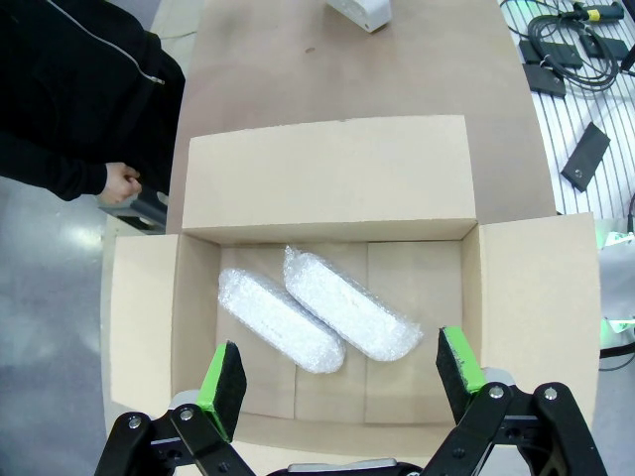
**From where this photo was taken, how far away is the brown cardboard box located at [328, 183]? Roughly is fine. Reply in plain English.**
The camera is 39 cm from the brown cardboard box located at [328, 183].

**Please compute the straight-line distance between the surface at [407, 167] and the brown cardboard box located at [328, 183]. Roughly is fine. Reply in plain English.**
9 cm or so.

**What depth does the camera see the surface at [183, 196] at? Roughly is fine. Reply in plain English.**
About 55 cm from the camera.

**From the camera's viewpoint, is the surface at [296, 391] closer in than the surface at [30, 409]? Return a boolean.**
true

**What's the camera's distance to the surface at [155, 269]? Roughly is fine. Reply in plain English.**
Maybe 42 cm.

